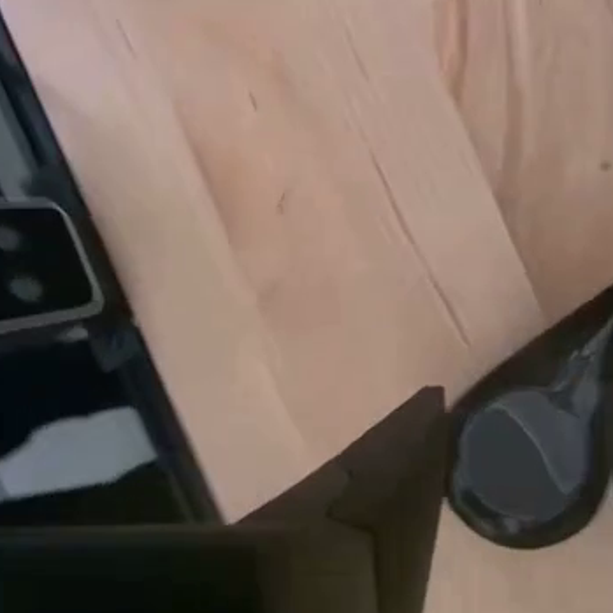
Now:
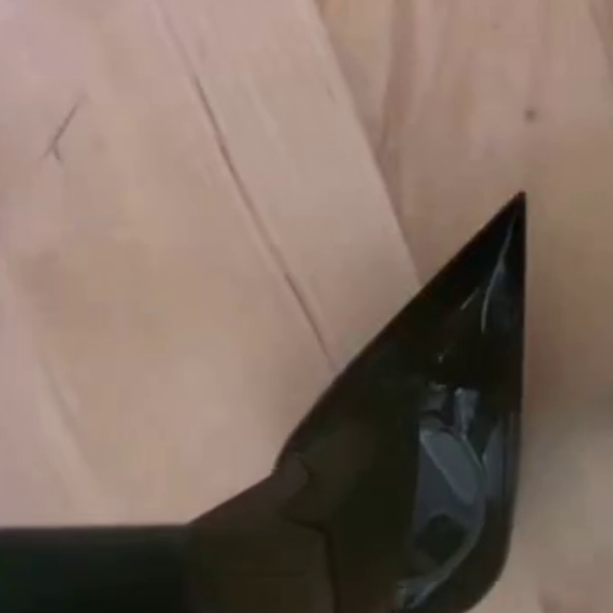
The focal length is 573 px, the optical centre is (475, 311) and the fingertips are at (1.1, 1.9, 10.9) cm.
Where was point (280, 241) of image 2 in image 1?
[433, 265]
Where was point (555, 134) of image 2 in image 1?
out of view
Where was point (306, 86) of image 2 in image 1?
[449, 158]
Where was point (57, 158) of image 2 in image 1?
[281, 213]
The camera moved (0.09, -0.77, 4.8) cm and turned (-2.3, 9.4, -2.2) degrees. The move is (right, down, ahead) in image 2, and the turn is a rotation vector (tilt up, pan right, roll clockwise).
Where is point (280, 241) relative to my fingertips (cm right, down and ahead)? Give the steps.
Match in image 1: (433, 265)
Lens distortion: small
Without the rotation = (433, 265) rotated by (2.3, -9.4, 2.2) degrees = (338, 237)
Disparity in x = 338 - 280 = 58 px
Pixels from centre = 338 - 475 = -137 px
Depth = (focal length * move right - pixels from centre * move ahead) / disparity = (573 * 0.09 - (-137) * 4.8) / 58 = (51.57 - (-657.6)) / 58 = 709.17 / 58 = 12.2 cm
Right of the camera = (x - centre x) * depth / focal length = (280 - 475) * 12.2 / 573 = -4.2 cm
Down from the camera = (y - centre y) * depth / focal length = (241 - 311) * 12.2 / 573 = -1.5 cm
Offset = (right, down, depth) - fingertips = (-4.2, -1.5, 12.2) - (1.1, 1.9, 10.9) = (-5.3, -3.4, 1.3) cm
Would the fingertips close on that exact spot? no
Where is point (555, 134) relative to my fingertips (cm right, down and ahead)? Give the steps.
Match in image 1: out of view, so can't triangulate
Depth: about 10.4 cm
Right of the camera = (x - centre x) * depth / focal length = (555 - 475) * 10.4 / 573 = 1.5 cm
Down from the camera = (y - centre y) * depth / focal length = (134 - 311) * 10.4 / 573 = -3.2 cm
Offset = (right, down, depth) - fingertips = (1.5, -3.2, 10.4) - (1.1, 1.9, 10.9) = (0.4, -5.1, -0.5) cm
Would the fingertips close on that exact spot? no
